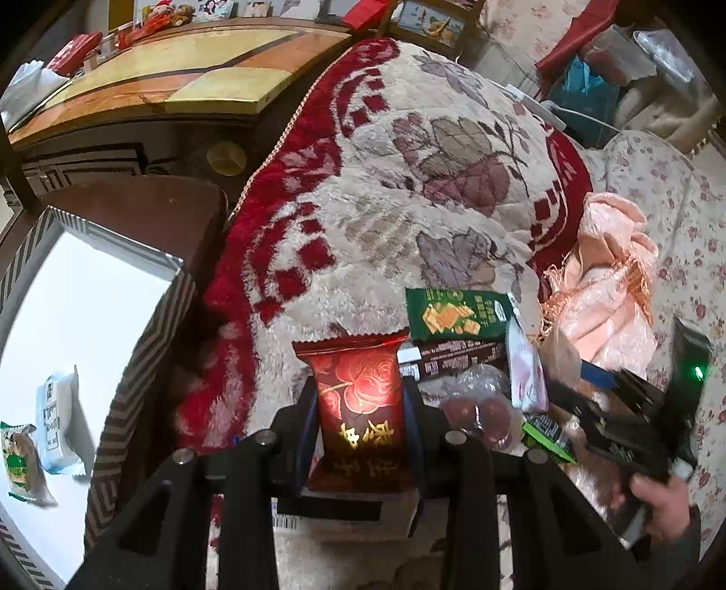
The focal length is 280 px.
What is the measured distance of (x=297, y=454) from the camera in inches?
2.87

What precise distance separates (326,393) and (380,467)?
0.124 ft

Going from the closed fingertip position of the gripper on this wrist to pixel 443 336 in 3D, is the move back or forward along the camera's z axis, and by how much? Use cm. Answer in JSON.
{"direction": "forward", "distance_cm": 6.9}

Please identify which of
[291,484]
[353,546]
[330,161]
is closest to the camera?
[291,484]

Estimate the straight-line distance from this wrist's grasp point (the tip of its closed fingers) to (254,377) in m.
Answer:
0.083

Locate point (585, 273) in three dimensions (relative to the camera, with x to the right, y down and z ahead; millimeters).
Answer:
(350, -61, 322)

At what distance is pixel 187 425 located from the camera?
0.147 m

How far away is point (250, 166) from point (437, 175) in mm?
313

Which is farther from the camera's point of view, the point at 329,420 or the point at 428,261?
the point at 428,261

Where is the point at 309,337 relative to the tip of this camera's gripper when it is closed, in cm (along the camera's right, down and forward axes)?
(-3.5, -1.7, 6.4)

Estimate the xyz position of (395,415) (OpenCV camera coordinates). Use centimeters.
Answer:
(1.4, 4.0, 10.3)

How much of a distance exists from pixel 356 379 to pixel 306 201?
197mm

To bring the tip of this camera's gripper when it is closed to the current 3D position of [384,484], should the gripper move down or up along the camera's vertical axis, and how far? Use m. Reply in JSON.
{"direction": "down", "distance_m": 0.035}

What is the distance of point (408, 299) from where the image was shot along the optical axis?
226mm

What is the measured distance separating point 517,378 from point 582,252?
315 mm

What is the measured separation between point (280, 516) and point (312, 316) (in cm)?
13.8

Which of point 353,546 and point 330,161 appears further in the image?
point 330,161

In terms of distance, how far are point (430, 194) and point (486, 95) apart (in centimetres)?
24.7

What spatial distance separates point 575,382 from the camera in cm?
18.1

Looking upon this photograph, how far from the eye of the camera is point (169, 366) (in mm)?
160

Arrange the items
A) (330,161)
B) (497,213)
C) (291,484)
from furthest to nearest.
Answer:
(497,213)
(330,161)
(291,484)

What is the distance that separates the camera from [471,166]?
11.90 inches

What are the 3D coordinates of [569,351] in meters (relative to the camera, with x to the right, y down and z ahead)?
(0.194, 0.036, 0.202)

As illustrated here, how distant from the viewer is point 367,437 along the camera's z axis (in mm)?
101

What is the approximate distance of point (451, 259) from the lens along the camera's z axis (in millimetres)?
266

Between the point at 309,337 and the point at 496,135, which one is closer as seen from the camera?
the point at 309,337

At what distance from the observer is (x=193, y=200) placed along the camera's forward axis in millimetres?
205
